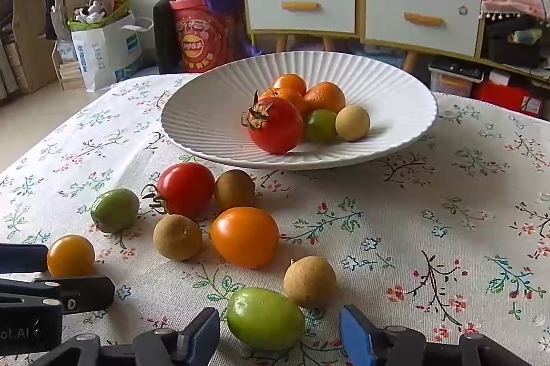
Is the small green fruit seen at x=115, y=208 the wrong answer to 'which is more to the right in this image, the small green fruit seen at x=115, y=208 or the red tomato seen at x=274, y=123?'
yes
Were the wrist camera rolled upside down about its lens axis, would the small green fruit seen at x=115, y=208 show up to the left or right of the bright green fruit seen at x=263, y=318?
right
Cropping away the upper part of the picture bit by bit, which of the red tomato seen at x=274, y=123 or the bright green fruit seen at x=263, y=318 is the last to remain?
the bright green fruit
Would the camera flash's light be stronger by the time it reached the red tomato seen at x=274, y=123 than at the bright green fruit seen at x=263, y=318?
no
